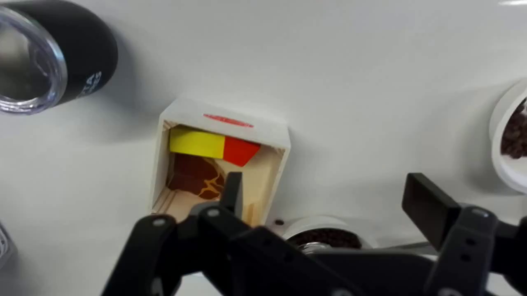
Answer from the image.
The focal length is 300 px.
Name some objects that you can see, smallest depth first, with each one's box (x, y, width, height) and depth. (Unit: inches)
black tumbler: [0, 0, 118, 114]; 8.3 in
yellow and red block: [169, 126, 91, 40]; 12.8 in
white bowl: [489, 79, 38, 114]; 14.4 in
white wooden box: [148, 99, 143, 127]; 15.2 in
white bowl: [282, 216, 96, 33]; 16.6 in

